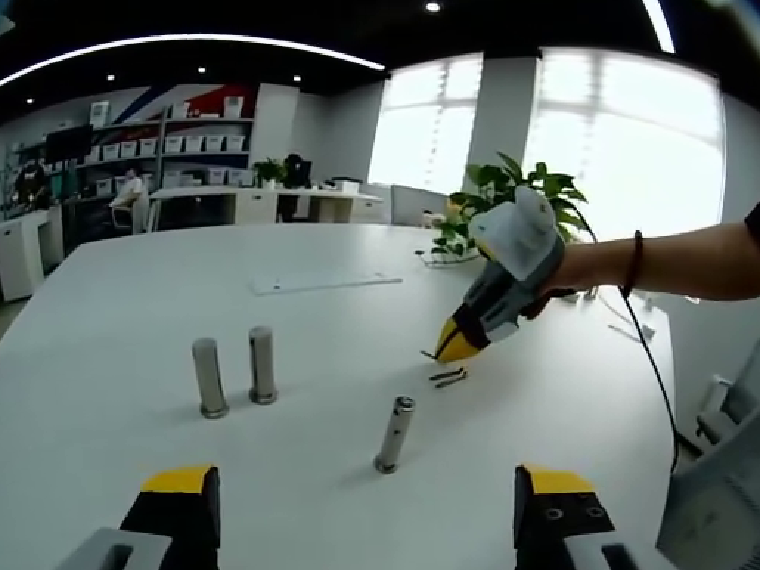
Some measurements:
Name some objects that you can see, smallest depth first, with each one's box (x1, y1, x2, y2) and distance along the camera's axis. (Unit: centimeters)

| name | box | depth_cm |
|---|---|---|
| silver metal cylinder | [373, 396, 415, 474] | 18.4 |
| silver metal cylinder | [192, 338, 229, 419] | 22.5 |
| silver metal cylinder | [249, 326, 277, 405] | 25.2 |
| green potted plant | [431, 152, 586, 263] | 77.5 |
| white desk | [148, 186, 390, 232] | 262.2 |
| green potted plant | [252, 158, 286, 190] | 301.5 |
| white storage bin | [164, 134, 183, 154] | 361.6 |
| white storage bin | [223, 96, 243, 118] | 390.4 |
| white storage bin | [205, 134, 226, 152] | 399.9 |
| white storage bin | [226, 134, 245, 152] | 417.6 |
| white storage bin | [207, 168, 227, 186] | 422.0 |

